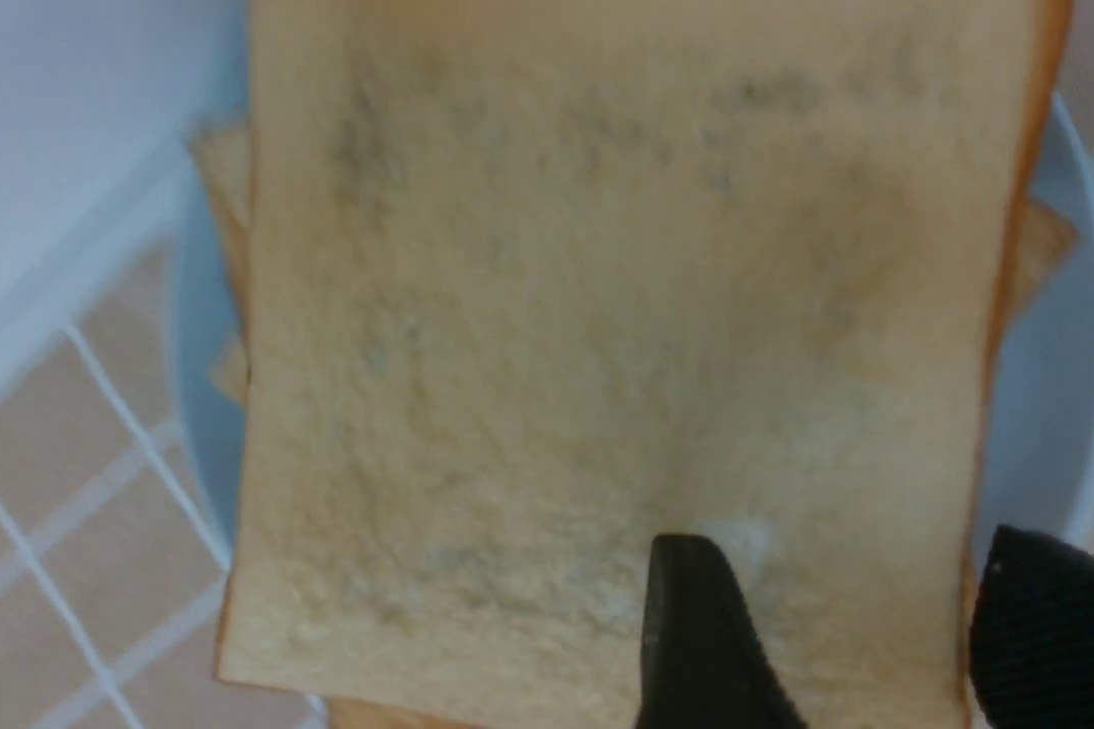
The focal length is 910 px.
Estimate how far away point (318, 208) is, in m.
0.146
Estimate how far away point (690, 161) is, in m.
0.137
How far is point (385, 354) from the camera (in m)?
0.145
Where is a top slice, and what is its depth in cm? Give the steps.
Pixel: (610, 305)
Endpoints: (246, 336), (987, 375)
Size in pixels = √((987 - 246)² + (375 - 336)²) = 742 px
True size ≈ 11.2 cm
Depth = focal length × true size / size in pixels = 910 × 11.2 / 742 = 13.7 cm
